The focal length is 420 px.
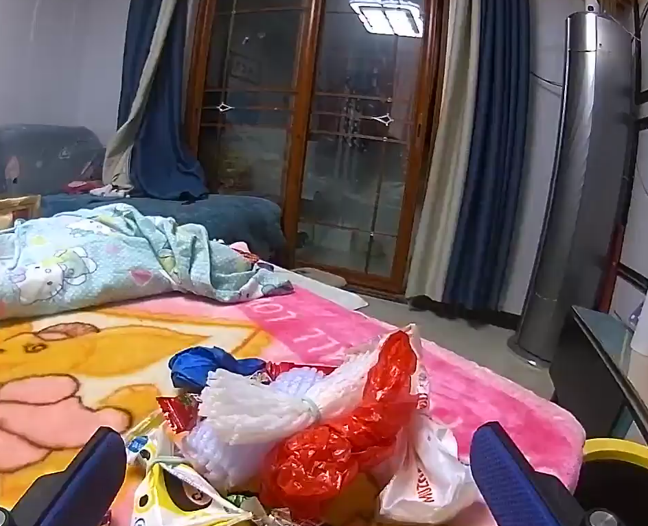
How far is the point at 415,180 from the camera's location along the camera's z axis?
2493 mm

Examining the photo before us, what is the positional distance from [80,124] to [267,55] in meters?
1.624

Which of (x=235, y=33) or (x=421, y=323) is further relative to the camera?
(x=235, y=33)

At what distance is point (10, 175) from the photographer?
213.9 centimetres

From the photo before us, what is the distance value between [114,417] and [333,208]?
2.531 m

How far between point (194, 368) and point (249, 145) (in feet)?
8.764

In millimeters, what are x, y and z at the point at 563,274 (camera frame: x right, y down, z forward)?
(1135, 21, 1780)

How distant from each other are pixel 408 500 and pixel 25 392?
33.9 centimetres

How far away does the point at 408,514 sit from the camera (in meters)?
0.211

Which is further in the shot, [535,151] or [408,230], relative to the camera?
[408,230]

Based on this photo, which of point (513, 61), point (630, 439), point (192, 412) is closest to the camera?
point (192, 412)

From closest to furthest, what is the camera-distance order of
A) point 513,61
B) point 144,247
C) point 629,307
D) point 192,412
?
1. point 192,412
2. point 144,247
3. point 629,307
4. point 513,61

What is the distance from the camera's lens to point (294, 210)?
9.052 feet

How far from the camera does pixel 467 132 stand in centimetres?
205.9

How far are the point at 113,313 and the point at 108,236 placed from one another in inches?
5.75

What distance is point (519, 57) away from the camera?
192.7 cm

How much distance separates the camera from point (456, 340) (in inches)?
80.64

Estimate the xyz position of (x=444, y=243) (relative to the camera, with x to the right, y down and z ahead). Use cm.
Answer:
(64.6, -11.3, 221.4)

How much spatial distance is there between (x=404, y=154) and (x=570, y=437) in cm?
238.8

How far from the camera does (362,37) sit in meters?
2.488

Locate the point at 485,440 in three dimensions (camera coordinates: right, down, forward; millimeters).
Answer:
(45, 47, 102)

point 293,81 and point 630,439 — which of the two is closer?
point 630,439

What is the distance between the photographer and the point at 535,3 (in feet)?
6.229
